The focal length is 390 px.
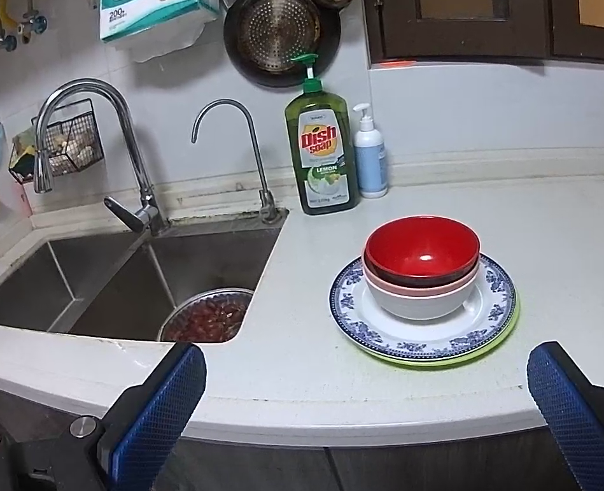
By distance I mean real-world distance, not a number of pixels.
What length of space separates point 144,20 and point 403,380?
2.216ft

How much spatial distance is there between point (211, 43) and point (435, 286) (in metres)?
0.631

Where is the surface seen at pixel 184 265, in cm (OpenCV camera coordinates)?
(-25.3, 4.3, 81.2)

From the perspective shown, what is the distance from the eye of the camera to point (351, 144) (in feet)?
2.167

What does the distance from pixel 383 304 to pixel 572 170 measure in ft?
1.952

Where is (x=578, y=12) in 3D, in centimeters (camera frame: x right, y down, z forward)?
(55.8, -49.6, 55.7)

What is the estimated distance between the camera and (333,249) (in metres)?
0.591

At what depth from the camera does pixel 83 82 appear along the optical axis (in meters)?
0.613

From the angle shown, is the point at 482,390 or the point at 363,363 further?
the point at 363,363

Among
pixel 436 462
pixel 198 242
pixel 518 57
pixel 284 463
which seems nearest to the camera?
pixel 436 462

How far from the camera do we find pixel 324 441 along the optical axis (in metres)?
0.334

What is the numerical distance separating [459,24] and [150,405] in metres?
0.756

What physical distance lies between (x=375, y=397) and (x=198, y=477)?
11.69 inches

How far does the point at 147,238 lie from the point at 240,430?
56.1 centimetres

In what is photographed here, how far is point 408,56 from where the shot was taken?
68.2cm

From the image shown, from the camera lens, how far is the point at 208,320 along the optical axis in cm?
70.4

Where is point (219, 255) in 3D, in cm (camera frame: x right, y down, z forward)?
(-16.7, 2.0, 78.2)

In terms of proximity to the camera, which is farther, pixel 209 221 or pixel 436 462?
pixel 209 221

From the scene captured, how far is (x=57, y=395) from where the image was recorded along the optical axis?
1.323 feet

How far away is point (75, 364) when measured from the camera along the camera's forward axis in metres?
0.449

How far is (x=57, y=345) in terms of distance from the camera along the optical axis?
489 mm

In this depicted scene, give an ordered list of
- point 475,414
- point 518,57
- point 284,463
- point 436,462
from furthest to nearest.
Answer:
point 518,57 → point 284,463 → point 436,462 → point 475,414

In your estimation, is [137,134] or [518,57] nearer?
[518,57]
